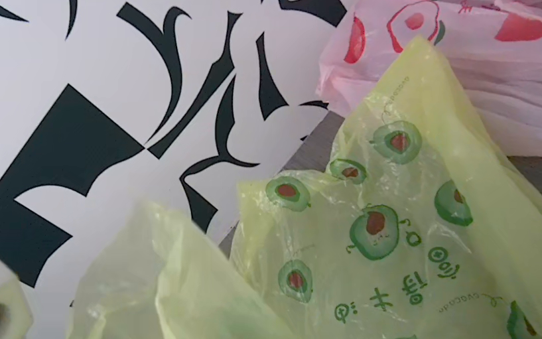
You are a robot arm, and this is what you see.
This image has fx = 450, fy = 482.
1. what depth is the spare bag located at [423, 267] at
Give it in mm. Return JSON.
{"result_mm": 444}
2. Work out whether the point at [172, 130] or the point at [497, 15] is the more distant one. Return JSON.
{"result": "point at [172, 130]"}
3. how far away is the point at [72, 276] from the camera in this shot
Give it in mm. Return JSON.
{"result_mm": 630}
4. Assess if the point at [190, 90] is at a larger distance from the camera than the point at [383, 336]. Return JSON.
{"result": true}
